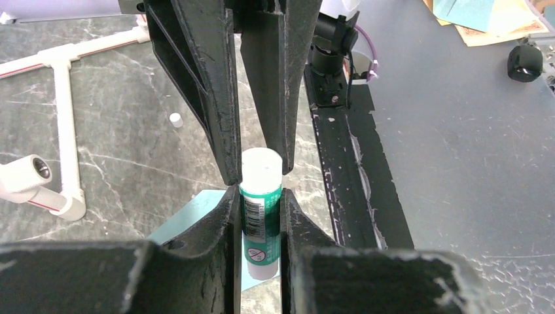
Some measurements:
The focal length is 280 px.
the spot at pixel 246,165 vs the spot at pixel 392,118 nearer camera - the spot at pixel 246,165
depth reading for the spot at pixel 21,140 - 524 mm
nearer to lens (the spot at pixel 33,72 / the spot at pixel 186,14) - the spot at pixel 186,14
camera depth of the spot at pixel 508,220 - 459 mm
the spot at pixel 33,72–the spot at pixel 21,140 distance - 175 mm
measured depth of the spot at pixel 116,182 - 488 mm
